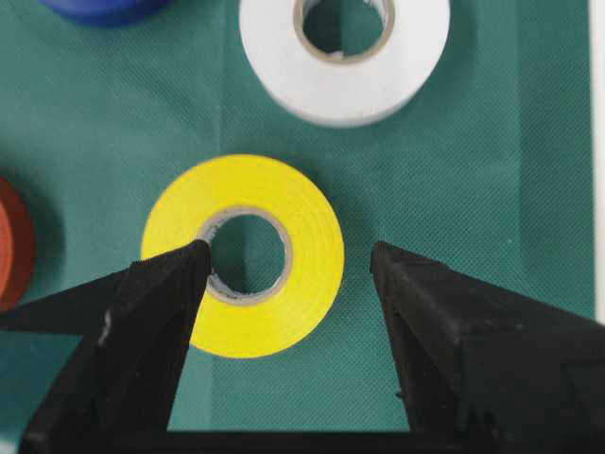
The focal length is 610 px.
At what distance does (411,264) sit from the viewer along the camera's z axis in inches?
5.09

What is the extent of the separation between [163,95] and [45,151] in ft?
0.170

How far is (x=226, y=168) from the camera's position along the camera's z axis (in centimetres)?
22.2

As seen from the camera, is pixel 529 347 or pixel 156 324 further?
pixel 156 324

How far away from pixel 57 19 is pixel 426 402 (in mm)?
211

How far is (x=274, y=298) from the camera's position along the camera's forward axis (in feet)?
0.722

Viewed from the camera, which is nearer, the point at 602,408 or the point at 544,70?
the point at 602,408

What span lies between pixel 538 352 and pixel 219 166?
0.516ft

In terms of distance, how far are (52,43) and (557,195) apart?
20.6 cm

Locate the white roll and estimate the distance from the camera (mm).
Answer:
[345, 76], 221 mm

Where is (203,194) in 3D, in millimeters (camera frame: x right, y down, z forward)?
(-34, -15, 223)

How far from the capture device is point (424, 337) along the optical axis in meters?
0.113

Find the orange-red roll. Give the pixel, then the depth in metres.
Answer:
(15,247), 0.229 metres

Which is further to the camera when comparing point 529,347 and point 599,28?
point 599,28

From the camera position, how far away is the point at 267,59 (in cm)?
22.3

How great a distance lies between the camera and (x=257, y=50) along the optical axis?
8.78 inches

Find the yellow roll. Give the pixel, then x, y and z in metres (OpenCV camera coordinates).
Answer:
(303, 208), at (0.002, -0.010, 0.220)

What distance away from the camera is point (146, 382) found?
0.121 m

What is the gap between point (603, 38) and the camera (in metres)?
0.191

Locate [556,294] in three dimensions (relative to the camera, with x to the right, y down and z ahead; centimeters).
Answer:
(9.8, 2.2, 23.3)
